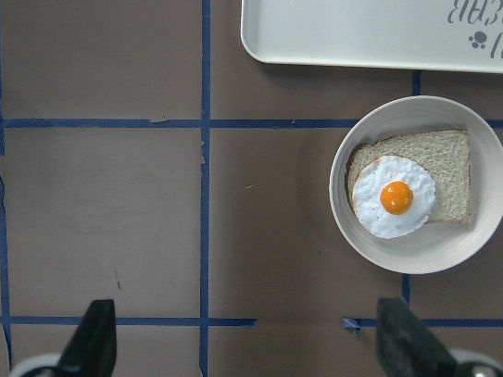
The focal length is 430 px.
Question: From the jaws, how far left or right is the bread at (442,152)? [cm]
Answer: Right by 24.7cm.

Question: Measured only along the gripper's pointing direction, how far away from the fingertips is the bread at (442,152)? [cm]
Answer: 32.1cm.

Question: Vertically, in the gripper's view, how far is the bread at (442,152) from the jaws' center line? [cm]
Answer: Up by 2.8cm.

